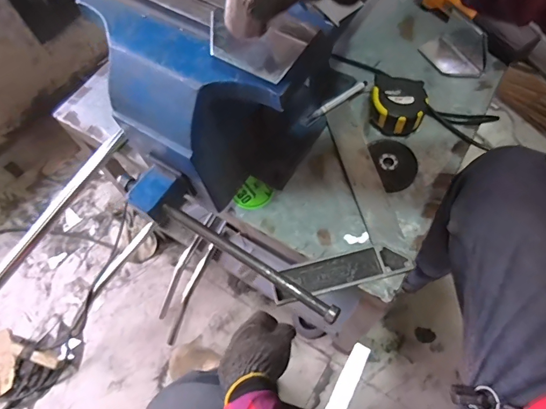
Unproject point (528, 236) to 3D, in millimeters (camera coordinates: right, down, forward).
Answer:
(287, 36, 448)

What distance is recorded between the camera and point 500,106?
1248mm

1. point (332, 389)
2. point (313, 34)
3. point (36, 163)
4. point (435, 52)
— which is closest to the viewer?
point (313, 34)

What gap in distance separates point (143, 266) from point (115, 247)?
0.293ft

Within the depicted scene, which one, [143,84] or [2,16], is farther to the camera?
[2,16]

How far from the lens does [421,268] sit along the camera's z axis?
2.520 feet

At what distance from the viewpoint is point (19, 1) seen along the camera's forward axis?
3.891 feet

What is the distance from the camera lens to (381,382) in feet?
3.147

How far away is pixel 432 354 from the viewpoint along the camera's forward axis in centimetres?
97.8

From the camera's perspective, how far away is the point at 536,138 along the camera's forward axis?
4.015 feet

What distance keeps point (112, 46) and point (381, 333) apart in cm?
88.0

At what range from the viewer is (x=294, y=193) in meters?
0.592

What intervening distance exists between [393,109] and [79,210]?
38.38 inches

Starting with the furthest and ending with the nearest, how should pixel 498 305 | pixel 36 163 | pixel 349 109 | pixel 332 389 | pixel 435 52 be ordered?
pixel 36 163 → pixel 332 389 → pixel 435 52 → pixel 349 109 → pixel 498 305

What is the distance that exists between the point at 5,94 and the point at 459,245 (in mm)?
1313

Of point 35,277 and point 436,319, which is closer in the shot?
point 436,319

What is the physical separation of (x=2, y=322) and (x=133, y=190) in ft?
2.854

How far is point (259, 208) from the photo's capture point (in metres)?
0.586

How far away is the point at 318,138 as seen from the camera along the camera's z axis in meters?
0.629

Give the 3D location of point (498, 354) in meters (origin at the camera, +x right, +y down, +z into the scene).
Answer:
(0.263, 0.174, 0.466)

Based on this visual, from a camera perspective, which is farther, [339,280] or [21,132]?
[21,132]

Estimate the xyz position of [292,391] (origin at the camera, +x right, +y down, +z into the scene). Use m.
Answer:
(0.045, 0.440, 0.958)

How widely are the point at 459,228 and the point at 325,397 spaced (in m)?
0.618
